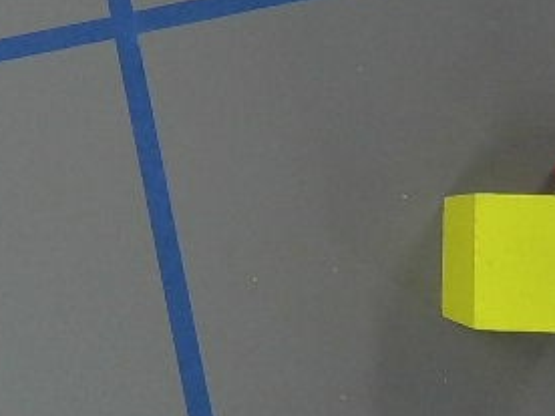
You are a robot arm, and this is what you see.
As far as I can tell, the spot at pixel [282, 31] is 39.9 cm from the camera.
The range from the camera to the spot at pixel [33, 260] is 39.1 cm.
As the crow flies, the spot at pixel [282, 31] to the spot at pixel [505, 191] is 11.5 cm.
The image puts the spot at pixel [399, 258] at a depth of 40.0 cm.
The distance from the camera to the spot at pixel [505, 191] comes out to 40.3 cm.
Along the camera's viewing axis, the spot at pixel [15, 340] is 39.0 cm out.
